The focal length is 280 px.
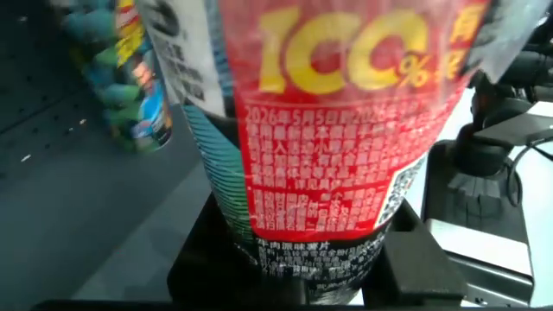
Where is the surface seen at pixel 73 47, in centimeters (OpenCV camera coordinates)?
(-17.3, -9.5, 23.8)

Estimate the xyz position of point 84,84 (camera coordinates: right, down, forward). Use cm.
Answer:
(-22.7, -8.9, 33.0)

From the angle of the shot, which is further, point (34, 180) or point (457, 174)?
point (457, 174)

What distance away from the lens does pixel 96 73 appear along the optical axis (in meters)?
0.25

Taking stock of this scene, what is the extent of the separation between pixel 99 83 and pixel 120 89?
0.057 ft

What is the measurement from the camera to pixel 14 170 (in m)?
0.30

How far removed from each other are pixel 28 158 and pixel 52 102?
0.07m

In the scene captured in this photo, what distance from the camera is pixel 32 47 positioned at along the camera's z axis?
10.73 inches

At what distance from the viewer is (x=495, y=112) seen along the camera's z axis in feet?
1.31

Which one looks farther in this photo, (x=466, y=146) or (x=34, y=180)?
(x=466, y=146)

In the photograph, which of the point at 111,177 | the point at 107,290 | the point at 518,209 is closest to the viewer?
the point at 107,290

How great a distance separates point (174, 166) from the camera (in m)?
0.34

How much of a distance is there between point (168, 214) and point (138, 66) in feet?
0.49

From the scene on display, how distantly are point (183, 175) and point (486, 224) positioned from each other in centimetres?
45.0

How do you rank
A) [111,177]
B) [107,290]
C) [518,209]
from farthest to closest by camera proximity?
1. [518,209]
2. [111,177]
3. [107,290]

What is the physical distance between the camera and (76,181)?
0.31m

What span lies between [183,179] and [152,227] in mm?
67

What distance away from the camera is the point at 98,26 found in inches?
8.84

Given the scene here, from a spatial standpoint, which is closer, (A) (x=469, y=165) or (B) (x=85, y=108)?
(B) (x=85, y=108)

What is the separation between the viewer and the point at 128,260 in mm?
256

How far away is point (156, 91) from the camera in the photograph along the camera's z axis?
0.990ft

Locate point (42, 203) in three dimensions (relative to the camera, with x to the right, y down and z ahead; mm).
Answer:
(-240, 45, 288)

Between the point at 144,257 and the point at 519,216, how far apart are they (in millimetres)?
529
